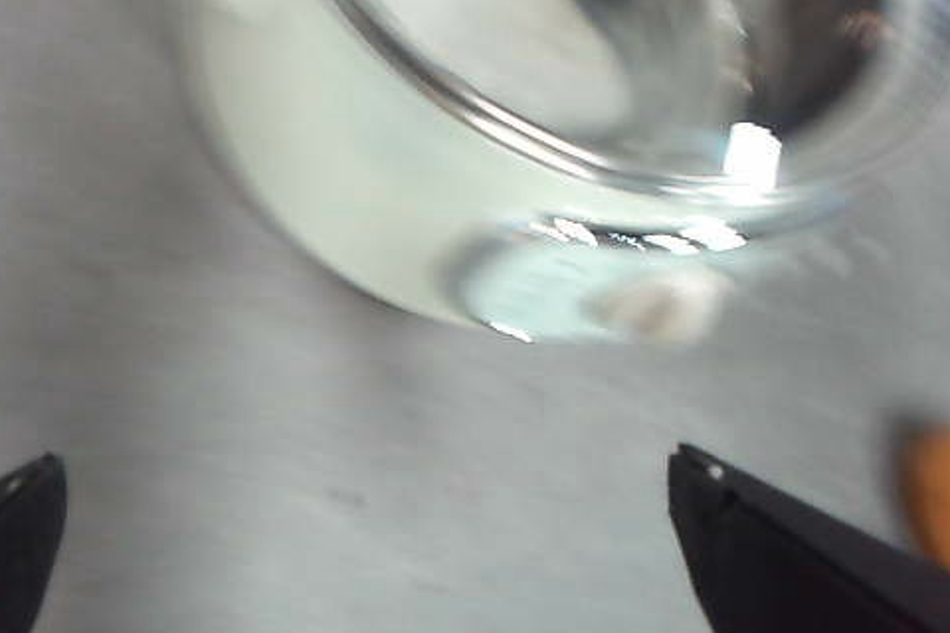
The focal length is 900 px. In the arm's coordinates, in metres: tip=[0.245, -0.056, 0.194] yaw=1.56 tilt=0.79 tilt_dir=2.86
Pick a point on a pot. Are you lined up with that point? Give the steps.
Pot: at (513, 82)
Where the gripper would land if lowered straight down: (226, 590)
Offset right in the image: about 0.110 m
Offset up in the image: about 0.208 m
Image right, in the arm's axes = (cos(yaw), sin(yaw)) = (cos(1.56), sin(1.56)) = (0.011, 1.000)
Image up, in the arm's axes = (-sin(yaw), cos(yaw)) = (-1.000, 0.011)
Move = offset right * image right + offset up * image up = 0.110 * (0.011, 1.000) + 0.208 * (-1.000, 0.011) = (-0.207, 0.112) m
Target = tip + move = (0.245, -0.056) + (-0.207, 0.112) = (0.038, 0.056) m
Distance to move = sqrt((-0.207)^2 + 0.112^2) = 0.235 m
Lined up (within 0.02 m)? 0.235 >= 0.02, so no
